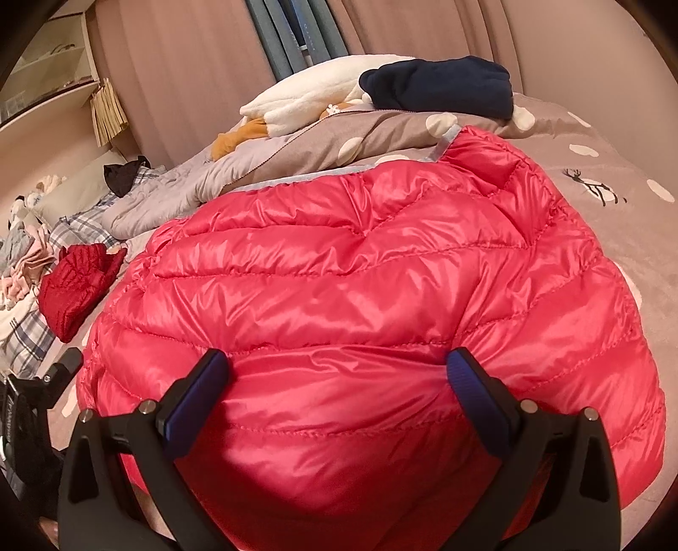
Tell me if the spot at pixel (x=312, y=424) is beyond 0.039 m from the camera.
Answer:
Yes.
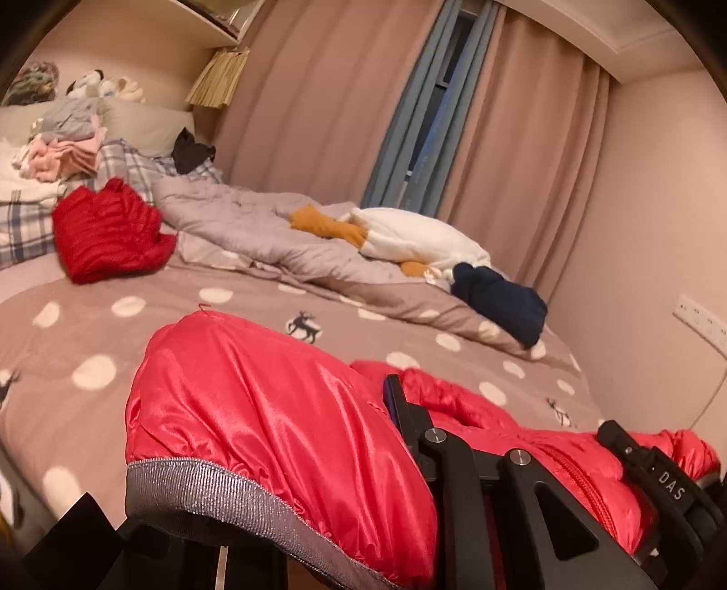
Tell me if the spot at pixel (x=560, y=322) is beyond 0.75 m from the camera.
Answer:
Yes.
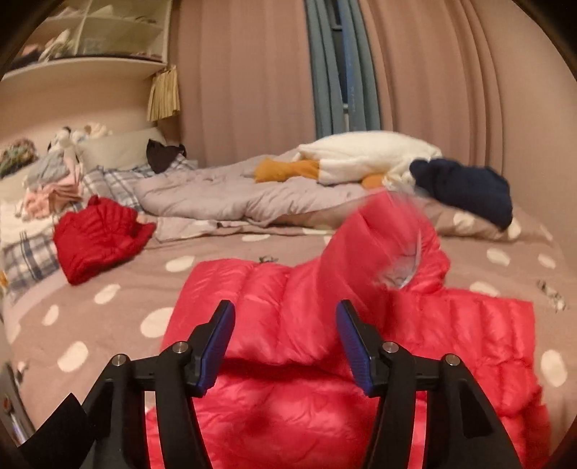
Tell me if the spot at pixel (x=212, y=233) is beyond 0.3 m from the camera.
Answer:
Yes.
